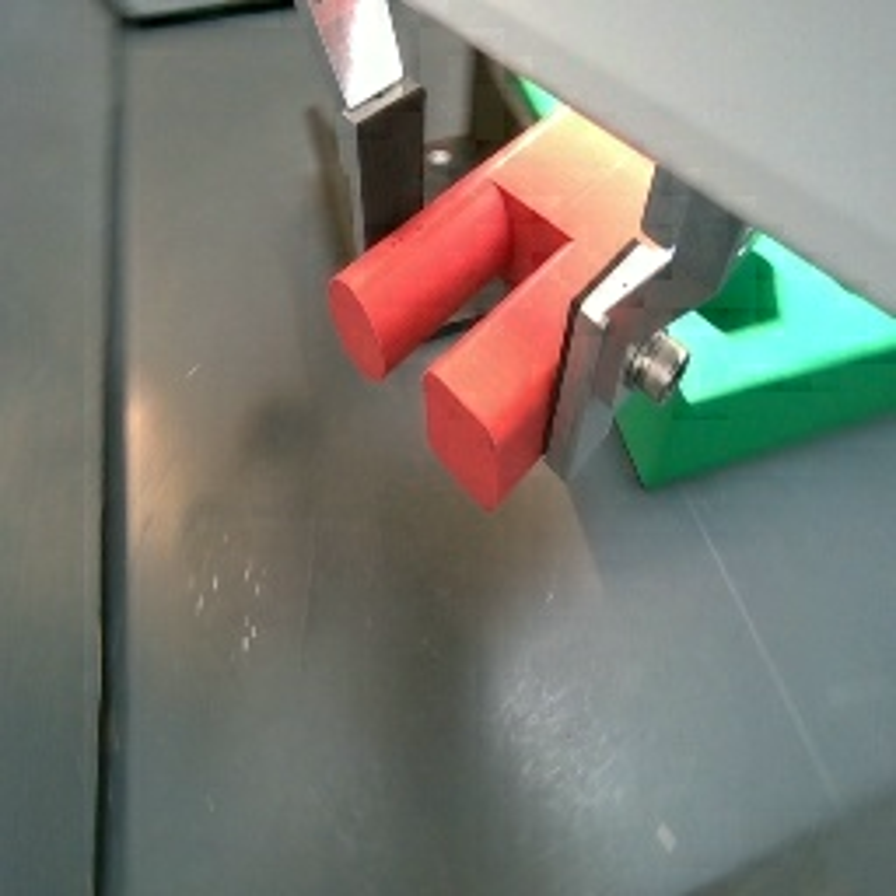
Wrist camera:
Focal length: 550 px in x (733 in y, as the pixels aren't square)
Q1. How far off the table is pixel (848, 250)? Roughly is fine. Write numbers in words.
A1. eighteen centimetres

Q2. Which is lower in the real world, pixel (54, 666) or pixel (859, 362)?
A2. pixel (54, 666)

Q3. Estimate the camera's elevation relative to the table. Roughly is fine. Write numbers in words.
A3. twenty-one centimetres

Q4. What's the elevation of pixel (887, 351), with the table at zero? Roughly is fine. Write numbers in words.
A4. five centimetres

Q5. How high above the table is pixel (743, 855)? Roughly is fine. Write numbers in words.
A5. zero centimetres

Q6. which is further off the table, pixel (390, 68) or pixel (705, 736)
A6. pixel (390, 68)

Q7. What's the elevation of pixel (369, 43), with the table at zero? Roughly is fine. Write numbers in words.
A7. fourteen centimetres

